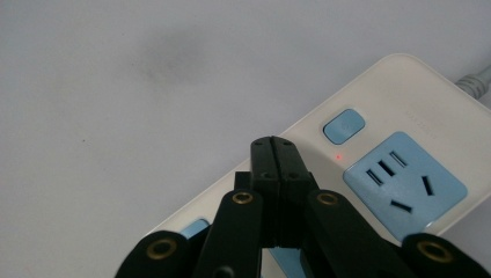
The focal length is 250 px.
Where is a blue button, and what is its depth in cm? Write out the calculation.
Location: (346, 124)
Edges: (329, 138), (359, 114)
Size in the image = √((359 - 329)² + (138 - 114)²) = 38 px
Physical size ≈ 1.8 cm
Depth = focal length × physical size / size in the image = 250 × 1.8 / 38 = 11.8 cm
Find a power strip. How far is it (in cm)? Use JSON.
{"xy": [394, 150], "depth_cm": 10.6}
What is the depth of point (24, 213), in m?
0.164
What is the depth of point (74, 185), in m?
0.164
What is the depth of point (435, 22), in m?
0.153
